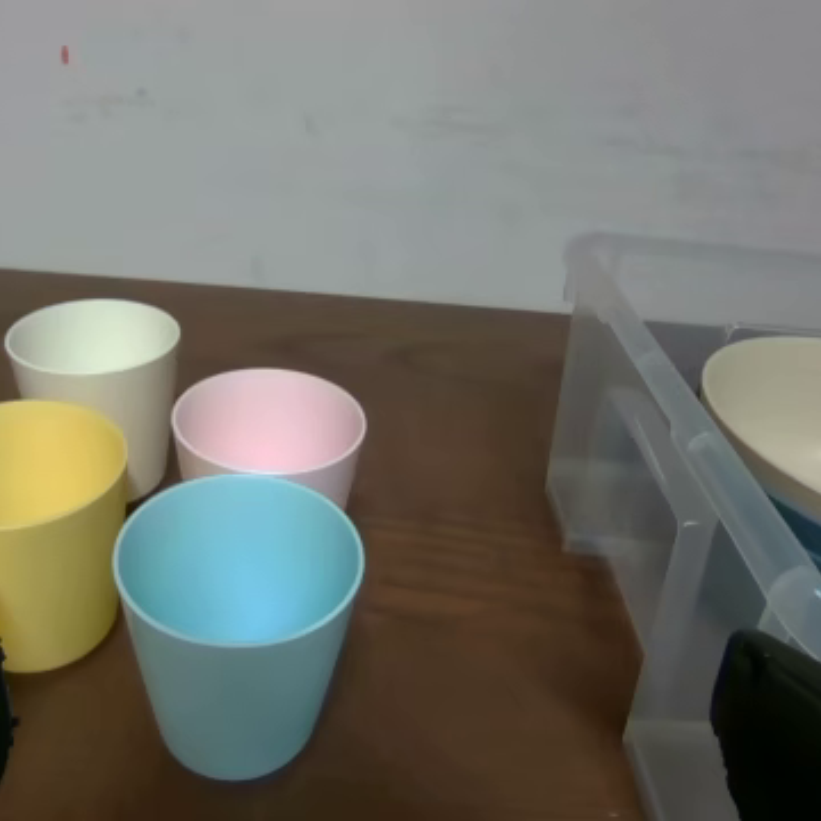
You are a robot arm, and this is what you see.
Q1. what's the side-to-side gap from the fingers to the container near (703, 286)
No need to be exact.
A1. right: 7 in

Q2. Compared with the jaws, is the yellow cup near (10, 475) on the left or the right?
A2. left

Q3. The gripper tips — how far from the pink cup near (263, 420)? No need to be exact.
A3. approximately 10 in

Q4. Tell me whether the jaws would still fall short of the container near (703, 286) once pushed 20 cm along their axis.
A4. yes

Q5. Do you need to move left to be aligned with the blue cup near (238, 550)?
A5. yes

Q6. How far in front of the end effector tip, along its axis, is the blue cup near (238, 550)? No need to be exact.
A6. approximately 6 in

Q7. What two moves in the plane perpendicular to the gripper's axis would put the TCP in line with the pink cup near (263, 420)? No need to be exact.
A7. left: 1 in / down: 3 in

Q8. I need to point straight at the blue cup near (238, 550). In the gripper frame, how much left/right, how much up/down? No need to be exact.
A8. left: 2 in / down: 4 in

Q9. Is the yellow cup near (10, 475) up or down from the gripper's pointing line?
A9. down

